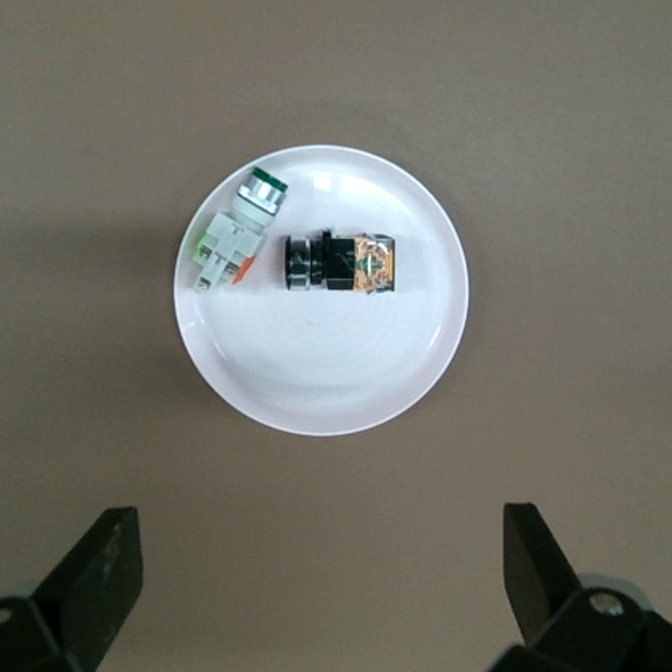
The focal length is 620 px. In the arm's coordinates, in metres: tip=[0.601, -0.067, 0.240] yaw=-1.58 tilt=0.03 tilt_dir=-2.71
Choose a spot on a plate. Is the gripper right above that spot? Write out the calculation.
Plate: at (317, 362)
Where the gripper would land: (337, 329)
Error right in the image ≈ -0.013 m
Error up in the image ≈ -0.022 m
Image right, in the arm's axes = (cos(yaw), sin(yaw)) = (cos(-1.58), sin(-1.58)) = (-0.009, -1.000)
Image up, in the arm's axes = (-sin(yaw), cos(yaw)) = (1.000, -0.009)
Move = error right × image right + error up × image up = -0.013 × (-0.009, -1.000) + (-0.022) × (1.000, -0.009) = (-0.022, 0.013) m
Goal = tip + move = (0.601, -0.067) + (-0.022, 0.013) = (0.579, -0.054) m
Length of the move = √((-0.022)² + 0.013²) = 0.026 m
Lined up (within 0.02 m)? 0.026 ≥ 0.02, so no
